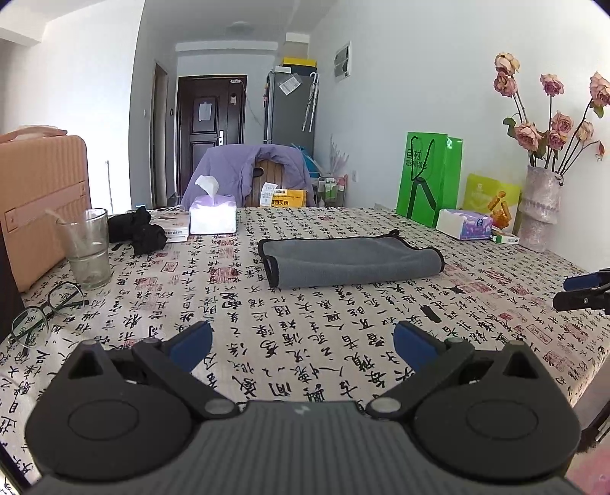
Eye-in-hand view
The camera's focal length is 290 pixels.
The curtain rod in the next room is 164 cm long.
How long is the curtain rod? The curtain rod is 164 cm long.
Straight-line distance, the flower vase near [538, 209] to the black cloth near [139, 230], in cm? about 98.5 centimeters
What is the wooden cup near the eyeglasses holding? The cup near the eyeglasses is clear and see-through, not wooden.
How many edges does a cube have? A cube has 12 edges.
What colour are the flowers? The flowers are a dusty pink.
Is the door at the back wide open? No, it's closed.
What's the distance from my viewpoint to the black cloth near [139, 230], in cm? about 47.5 centimeters
